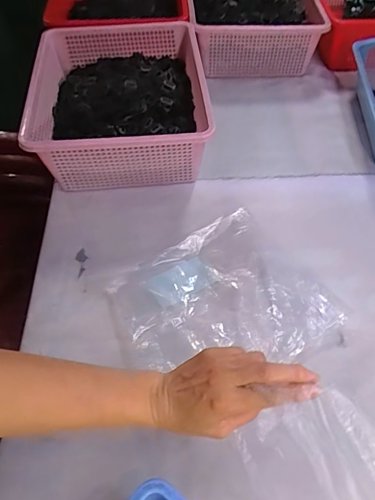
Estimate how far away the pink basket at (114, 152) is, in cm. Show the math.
Edge pixels: (19, 125), (215, 125)
Real size: about 37.1 cm
Size in pixels = 215 - 19 = 196 px
Focal length: about 400 px
Depth = focal length * real size / size in pixels = 400 * 37.1 / 196 = 75.7 cm
